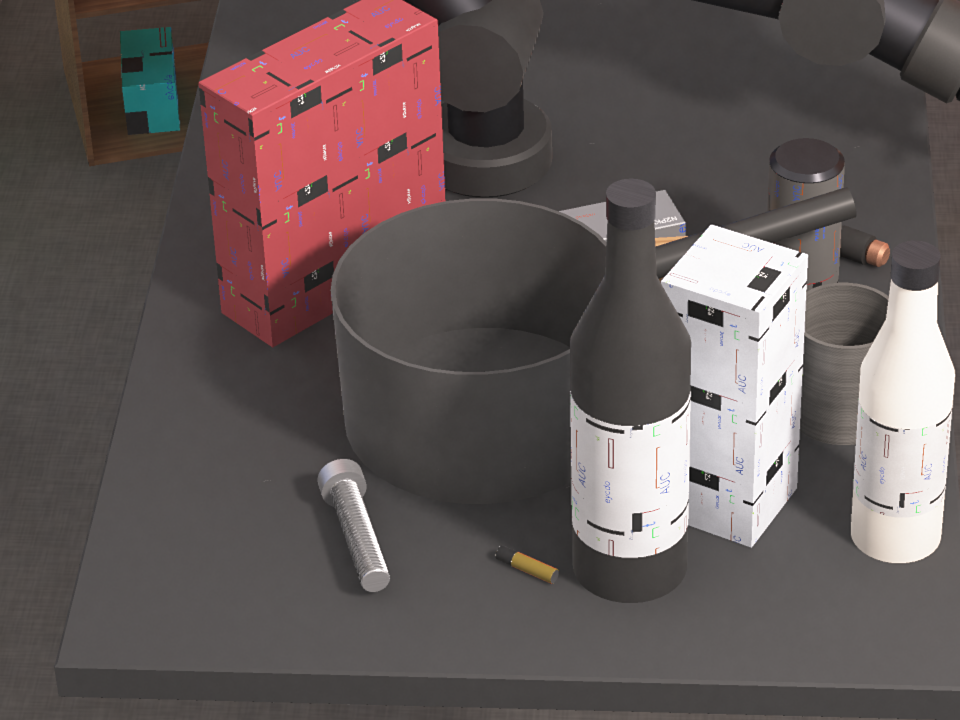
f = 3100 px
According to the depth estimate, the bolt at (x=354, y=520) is 2.1m from the camera.
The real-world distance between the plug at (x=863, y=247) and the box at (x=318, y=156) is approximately 0.4m.
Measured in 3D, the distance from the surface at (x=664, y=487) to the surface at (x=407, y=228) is 0.3m.
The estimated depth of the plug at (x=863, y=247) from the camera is 2.3m.
